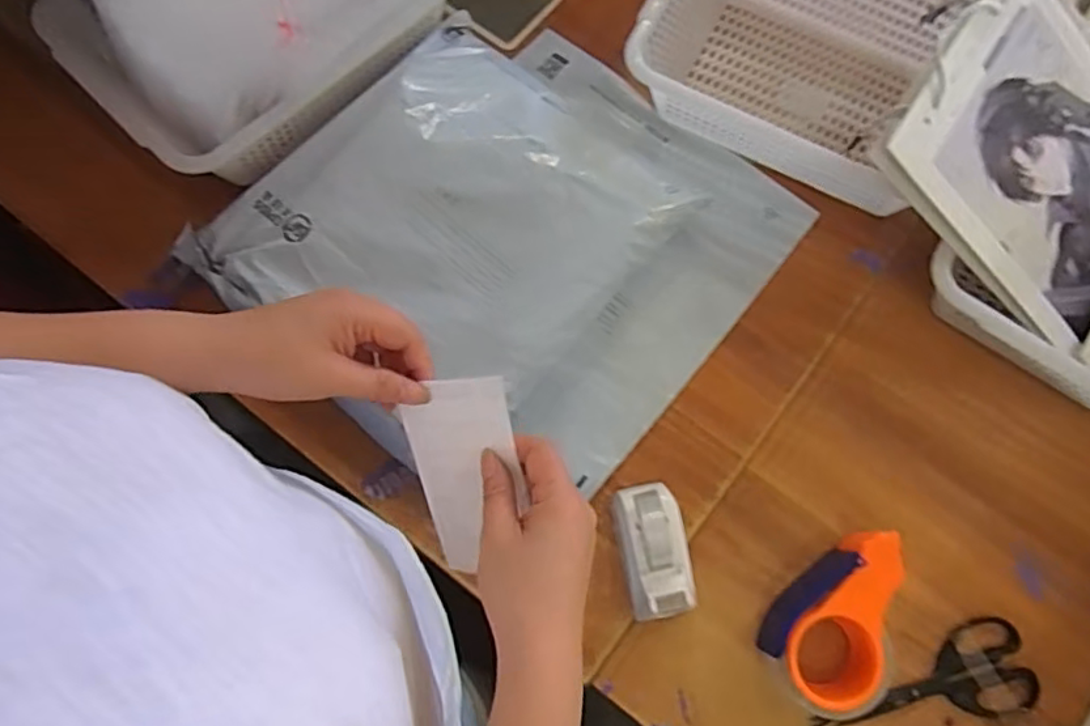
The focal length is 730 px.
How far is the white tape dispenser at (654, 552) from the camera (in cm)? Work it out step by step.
Opposite edges: (641, 484), (669, 618)
True size ≈ 12.0 cm
Size in the image = √((669 - 641)² + (618 - 484)²) = 137 px
Depth = focal length × true size / size in the image = 730 × 12.0 / 137 = 63.9 cm
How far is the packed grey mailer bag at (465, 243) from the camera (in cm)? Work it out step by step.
Opposite edges: (469, 38), (232, 308)
True size ≈ 34.3 cm
Size in the image = √((469 - 232)² + (308 - 38)²) = 359 px
Depth = focal length × true size / size in the image = 730 × 34.3 / 359 = 69.7 cm
